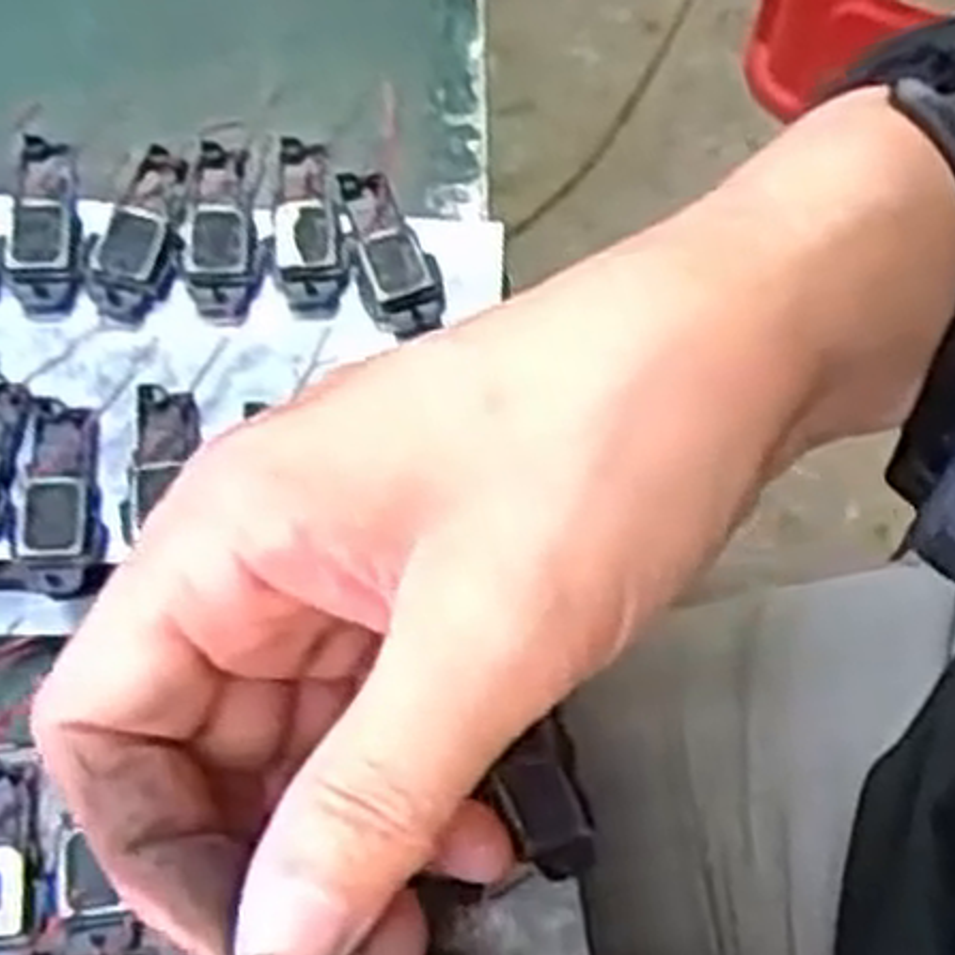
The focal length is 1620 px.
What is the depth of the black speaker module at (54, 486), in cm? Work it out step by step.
Opposite edges: (60, 402), (59, 598)
True span ≈ 3.8 cm
Span in the image = √((60 - 59)² + (598 - 402)²) = 196 px
Depth = focal length · true span / span in the image = 1620 · 3.8 / 196 = 31.4 cm
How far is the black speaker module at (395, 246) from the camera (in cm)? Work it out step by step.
Opposite edges: (376, 172), (412, 337)
True span ≈ 3.5 cm
Span in the image = √((412 - 376)² + (337 - 172)²) = 169 px
Depth = focal length · true span / span in the image = 1620 · 3.5 / 169 = 33.6 cm
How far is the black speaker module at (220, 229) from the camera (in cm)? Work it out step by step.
Opposite edges: (218, 140), (217, 321)
True span ≈ 3.8 cm
Span in the image = √((218 - 217)² + (321 - 140)²) = 181 px
Depth = focal length · true span / span in the image = 1620 · 3.8 / 181 = 34.0 cm
